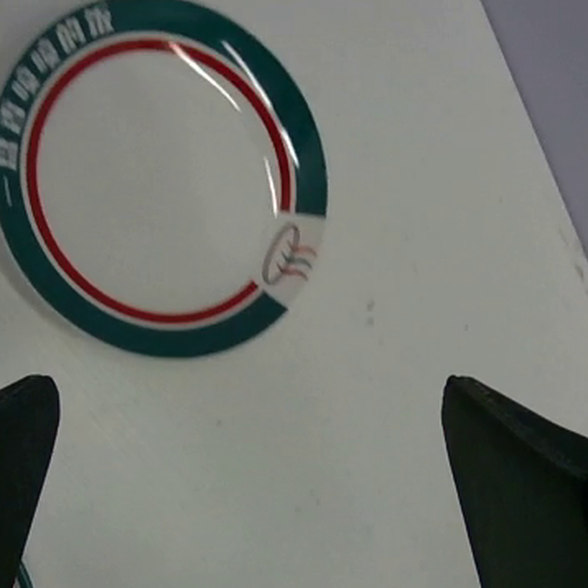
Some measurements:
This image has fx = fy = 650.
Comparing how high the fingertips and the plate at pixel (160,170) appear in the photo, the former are lower.
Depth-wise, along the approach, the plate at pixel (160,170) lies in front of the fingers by 213 mm.
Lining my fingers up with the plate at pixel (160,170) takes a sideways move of 57 mm to the left.
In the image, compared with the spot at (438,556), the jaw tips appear higher.
